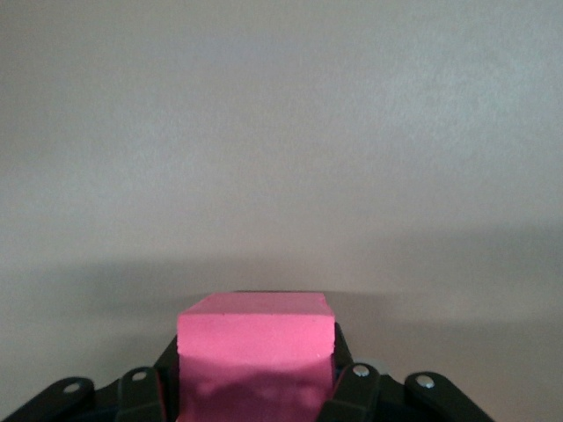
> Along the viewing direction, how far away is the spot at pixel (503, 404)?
Roughly 19.0 cm.
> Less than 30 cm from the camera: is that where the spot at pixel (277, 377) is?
Yes.
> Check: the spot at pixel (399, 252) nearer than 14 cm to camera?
No.
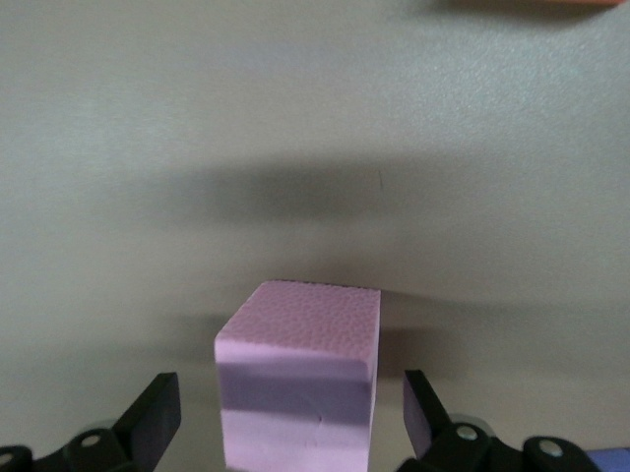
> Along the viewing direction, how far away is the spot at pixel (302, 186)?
Roughly 18.2 cm.
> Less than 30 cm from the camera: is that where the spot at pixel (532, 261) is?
Yes.
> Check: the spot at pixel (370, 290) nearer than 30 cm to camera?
Yes.
